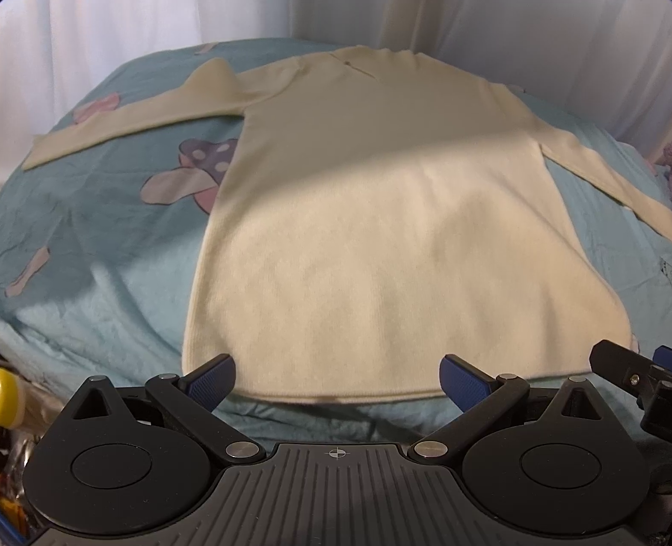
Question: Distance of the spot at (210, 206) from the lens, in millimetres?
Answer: 283

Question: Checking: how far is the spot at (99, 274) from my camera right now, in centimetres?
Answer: 23.3

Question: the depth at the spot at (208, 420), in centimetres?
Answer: 6.9

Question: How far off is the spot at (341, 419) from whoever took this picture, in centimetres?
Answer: 19.8

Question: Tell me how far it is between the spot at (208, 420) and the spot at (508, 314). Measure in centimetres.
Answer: 23.4

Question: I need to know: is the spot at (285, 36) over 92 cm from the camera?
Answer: no

